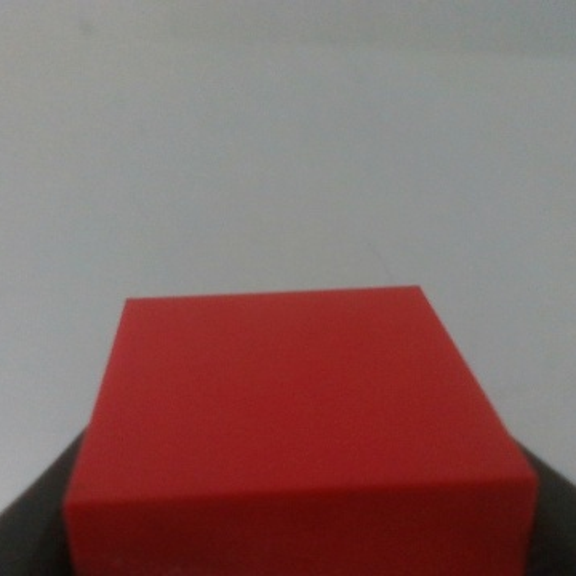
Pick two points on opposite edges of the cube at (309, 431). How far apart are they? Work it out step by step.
Real span: about 5.6 cm
Endpoints: (87, 431), (506, 431)
Apparent span = 506 - 87 = 419 px
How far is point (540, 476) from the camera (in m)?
0.092
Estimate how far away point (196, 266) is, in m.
0.221
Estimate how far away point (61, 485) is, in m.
0.094
